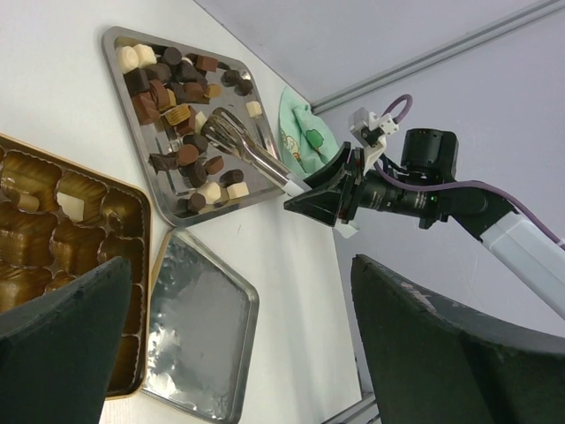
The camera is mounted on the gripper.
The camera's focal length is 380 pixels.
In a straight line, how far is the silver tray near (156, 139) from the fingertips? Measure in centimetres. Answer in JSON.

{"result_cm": 36.3}

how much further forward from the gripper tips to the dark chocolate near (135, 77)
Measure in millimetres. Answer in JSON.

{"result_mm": 330}

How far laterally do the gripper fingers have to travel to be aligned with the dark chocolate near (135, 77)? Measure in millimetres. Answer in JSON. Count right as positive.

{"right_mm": -124}

